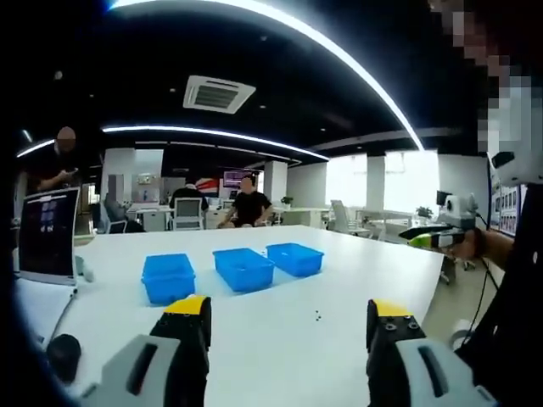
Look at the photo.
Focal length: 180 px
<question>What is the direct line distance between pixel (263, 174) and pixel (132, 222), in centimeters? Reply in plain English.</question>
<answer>Straight-line distance, pixel (263, 174) to pixel (132, 222): 393.1 cm.</answer>
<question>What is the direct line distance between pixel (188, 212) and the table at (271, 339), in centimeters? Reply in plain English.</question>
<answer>Straight-line distance, pixel (188, 212) to the table at (271, 339): 264.0 cm.</answer>
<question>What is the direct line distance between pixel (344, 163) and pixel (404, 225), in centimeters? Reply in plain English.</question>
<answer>Straight-line distance, pixel (344, 163) to pixel (404, 225): 348.0 cm.</answer>
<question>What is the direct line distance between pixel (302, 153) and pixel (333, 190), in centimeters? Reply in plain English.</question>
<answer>Straight-line distance, pixel (302, 153) to pixel (333, 190): 138.6 cm.</answer>
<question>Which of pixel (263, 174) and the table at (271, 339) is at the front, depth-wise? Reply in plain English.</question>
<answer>Between pixel (263, 174) and the table at (271, 339), the lens is nearest to the table at (271, 339).</answer>
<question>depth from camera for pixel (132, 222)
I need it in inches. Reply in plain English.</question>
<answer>From where the picture was taken, pixel (132, 222) is about 77.1 in away.</answer>
